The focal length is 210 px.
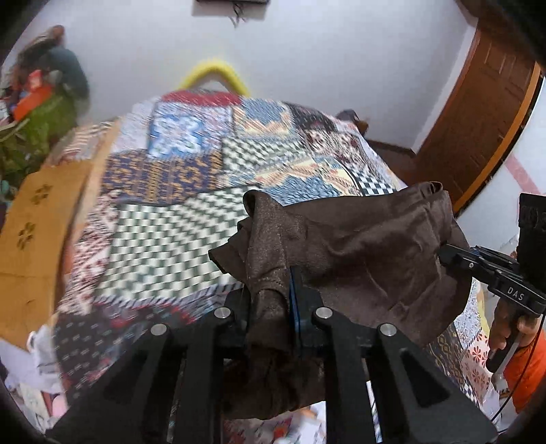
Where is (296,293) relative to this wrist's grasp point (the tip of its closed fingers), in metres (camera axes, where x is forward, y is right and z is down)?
(-0.041, 0.011, -0.002)

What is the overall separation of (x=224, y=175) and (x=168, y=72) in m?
1.081

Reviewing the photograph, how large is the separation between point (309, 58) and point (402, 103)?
1029 millimetres

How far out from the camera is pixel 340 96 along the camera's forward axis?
52.49 inches

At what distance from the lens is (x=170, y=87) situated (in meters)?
0.988

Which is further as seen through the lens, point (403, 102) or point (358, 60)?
point (403, 102)

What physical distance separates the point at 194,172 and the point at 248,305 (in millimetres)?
378

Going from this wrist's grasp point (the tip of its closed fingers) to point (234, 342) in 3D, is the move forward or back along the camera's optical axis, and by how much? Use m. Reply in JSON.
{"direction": "back", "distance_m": 0.066}

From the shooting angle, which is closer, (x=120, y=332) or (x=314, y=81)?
(x=120, y=332)

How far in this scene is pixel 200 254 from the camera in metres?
0.275

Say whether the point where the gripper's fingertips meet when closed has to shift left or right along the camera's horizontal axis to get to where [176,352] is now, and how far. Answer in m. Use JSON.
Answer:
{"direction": "left", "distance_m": 0.034}

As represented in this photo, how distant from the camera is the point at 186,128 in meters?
0.434

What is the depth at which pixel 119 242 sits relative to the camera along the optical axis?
28.1cm

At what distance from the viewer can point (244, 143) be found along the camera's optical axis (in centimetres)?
44.8

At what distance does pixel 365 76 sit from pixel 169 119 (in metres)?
1.482

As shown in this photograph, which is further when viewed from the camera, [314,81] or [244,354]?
[314,81]

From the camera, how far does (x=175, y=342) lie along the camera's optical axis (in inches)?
2.40

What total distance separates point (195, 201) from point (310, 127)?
40.8cm

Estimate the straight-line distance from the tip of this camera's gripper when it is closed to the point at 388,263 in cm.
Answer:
8.5

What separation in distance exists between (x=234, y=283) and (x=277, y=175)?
0.747ft

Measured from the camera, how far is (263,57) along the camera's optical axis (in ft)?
3.260

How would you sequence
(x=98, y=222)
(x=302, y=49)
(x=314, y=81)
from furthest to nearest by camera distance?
(x=314, y=81) → (x=302, y=49) → (x=98, y=222)

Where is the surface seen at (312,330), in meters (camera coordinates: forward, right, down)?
(0.071, 0.015, 0.042)

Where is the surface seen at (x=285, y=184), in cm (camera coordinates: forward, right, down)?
(36.7, 2.2, -6.4)

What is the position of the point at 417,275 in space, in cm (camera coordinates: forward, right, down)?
(14.1, 12.0, 4.5)

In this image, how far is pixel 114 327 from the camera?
0.576ft

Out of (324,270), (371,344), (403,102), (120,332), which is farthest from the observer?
(403,102)
